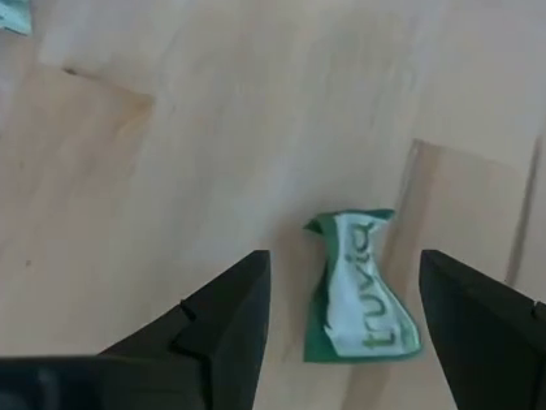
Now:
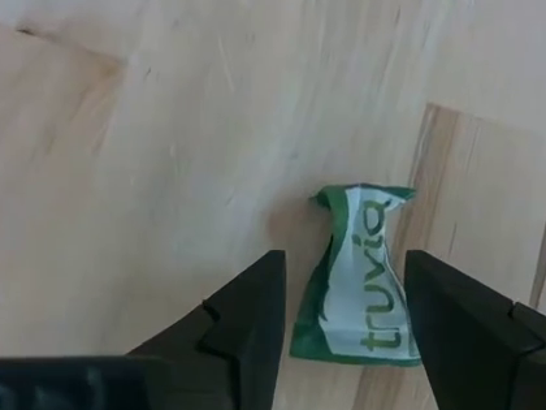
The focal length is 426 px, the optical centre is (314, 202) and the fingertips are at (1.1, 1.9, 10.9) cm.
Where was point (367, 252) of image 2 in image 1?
[358, 267]
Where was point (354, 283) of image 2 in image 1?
[350, 294]
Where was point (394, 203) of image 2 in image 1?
[377, 225]
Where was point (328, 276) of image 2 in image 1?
[328, 291]
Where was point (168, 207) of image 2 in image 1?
[188, 224]
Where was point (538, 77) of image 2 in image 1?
[510, 116]
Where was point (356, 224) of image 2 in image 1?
[346, 245]
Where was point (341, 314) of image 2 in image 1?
[342, 321]
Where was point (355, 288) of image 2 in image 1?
[351, 298]
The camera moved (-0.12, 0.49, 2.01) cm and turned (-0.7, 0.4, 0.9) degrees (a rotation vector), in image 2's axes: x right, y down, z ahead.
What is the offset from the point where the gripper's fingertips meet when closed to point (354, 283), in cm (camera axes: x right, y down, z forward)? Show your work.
Match in image 1: (350, 294)
Lens distortion: small
With the camera's turn undone = (350, 294) rotated by (0.7, -0.4, -0.9) degrees = (348, 288)
Shift in x = 348 - 354 = -6 px, too small to triangulate
Depth: about 11.0 cm
Right of the camera = (x - centre x) * depth / focal length = (354 - 314) * 11.0 / 426 = 1.0 cm
Down from the camera = (y - centre y) * depth / focal length = (283 - 202) * 11.0 / 426 = 2.1 cm
Offset = (right, down, depth) - fingertips = (1.0, 2.1, 11.0) - (1.1, 1.9, 10.9) = (-0.1, 0.2, 0.1) cm
Would closing now pinch that exact spot? yes
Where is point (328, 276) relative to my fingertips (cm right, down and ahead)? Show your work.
Match in image 1: (328, 291)
Lens distortion: small
With the camera's turn undone = (328, 291) rotated by (0.7, -0.4, -0.9) degrees = (326, 285)
Shift in y = 285 - 276 = 9 px, too small to triangulate
Depth: about 11.2 cm
Right of the camera = (x - centre x) * depth / focal length = (328 - 314) * 11.2 / 426 = 0.4 cm
Down from the camera = (y - centre y) * depth / focal length = (276 - 202) * 11.2 / 426 = 1.9 cm
Offset = (right, down, depth) - fingertips = (0.4, 1.9, 11.2) - (1.1, 1.9, 10.9) = (-0.7, 0.0, 0.3) cm
Would closing now pinch that exact spot? yes
